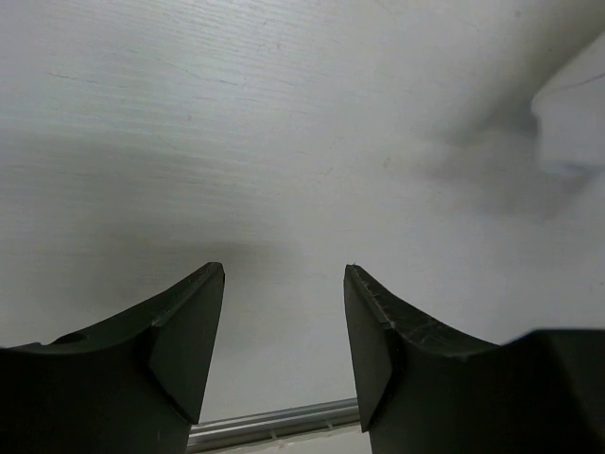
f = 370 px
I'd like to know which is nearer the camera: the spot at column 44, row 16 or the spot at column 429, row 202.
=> The nearer one is the spot at column 44, row 16.
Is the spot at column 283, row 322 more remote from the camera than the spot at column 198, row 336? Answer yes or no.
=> Yes
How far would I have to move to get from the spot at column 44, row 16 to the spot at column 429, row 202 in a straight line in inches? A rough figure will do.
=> Looks like 9 inches.
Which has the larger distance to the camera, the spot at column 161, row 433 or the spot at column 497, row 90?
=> That would be the spot at column 497, row 90.
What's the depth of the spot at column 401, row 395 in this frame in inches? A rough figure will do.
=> That's 3 inches.
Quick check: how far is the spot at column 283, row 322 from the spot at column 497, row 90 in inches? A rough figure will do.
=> Close to 8 inches.
